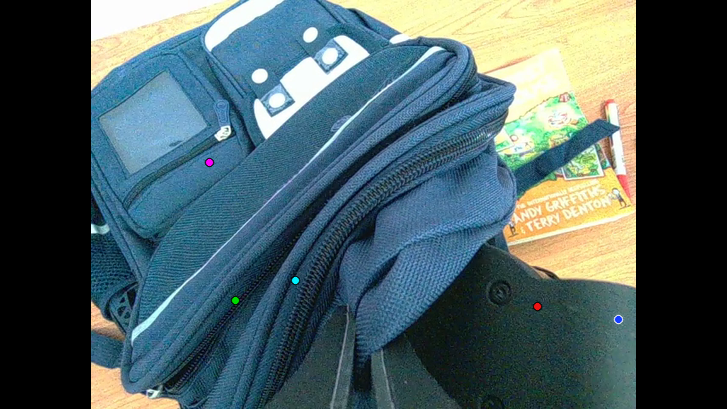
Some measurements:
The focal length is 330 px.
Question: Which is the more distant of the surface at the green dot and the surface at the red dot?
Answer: the surface at the green dot

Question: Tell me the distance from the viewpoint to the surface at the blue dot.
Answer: 7.0 centimeters

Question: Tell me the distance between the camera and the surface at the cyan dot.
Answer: 10.7 centimeters

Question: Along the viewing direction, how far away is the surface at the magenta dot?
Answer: 30.5 centimeters

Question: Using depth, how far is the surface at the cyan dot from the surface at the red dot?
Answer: 6.9 centimeters

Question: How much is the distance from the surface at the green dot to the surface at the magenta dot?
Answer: 19.4 centimeters

